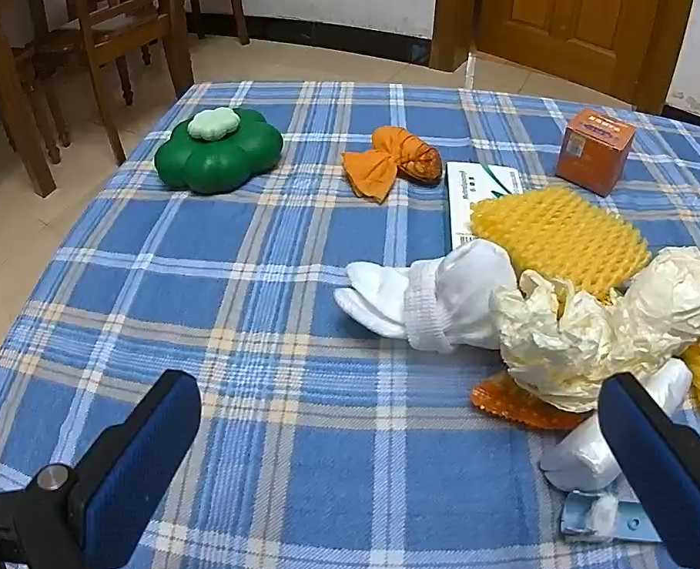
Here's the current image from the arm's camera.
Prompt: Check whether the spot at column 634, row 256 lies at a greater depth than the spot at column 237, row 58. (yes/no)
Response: No.

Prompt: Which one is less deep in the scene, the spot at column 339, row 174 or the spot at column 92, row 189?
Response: The spot at column 339, row 174.

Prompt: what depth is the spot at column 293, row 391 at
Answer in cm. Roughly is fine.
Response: 21 centimetres.

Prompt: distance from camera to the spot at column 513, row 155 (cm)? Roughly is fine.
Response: 35 centimetres.

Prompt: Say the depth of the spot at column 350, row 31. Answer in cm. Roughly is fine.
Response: 190 centimetres.

